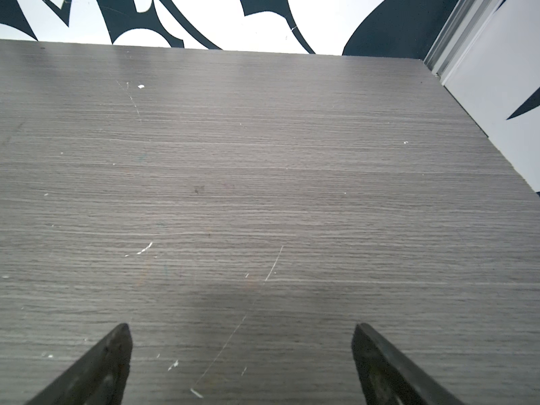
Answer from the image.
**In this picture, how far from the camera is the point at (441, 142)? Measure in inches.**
That's 10.6 in.

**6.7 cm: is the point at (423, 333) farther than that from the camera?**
Yes

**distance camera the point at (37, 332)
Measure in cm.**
The depth is 11.6 cm.

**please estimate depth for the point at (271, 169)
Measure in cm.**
I'd say 21.4 cm.

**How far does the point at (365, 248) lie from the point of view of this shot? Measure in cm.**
Looks like 17.8 cm.

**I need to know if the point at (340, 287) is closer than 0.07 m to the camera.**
No

